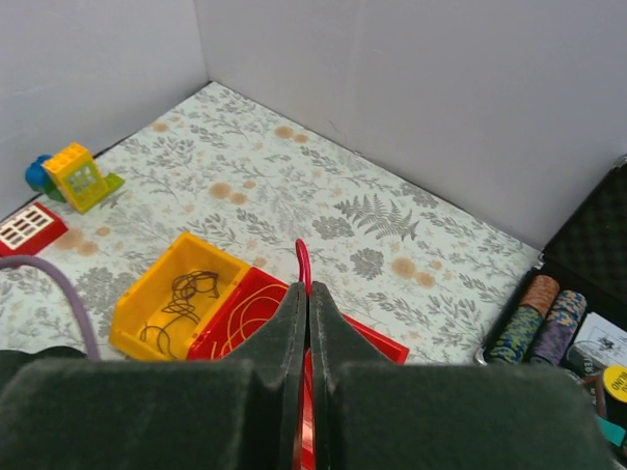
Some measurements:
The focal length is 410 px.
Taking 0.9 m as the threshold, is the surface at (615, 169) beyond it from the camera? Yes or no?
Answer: No.
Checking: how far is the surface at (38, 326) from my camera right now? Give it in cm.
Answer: 58.7 cm.
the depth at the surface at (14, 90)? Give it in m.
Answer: 0.657 m.
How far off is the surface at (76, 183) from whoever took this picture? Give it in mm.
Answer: 665 mm.
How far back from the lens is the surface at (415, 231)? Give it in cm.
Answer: 72.6 cm.
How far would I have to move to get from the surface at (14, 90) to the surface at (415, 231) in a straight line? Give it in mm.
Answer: 710 mm.
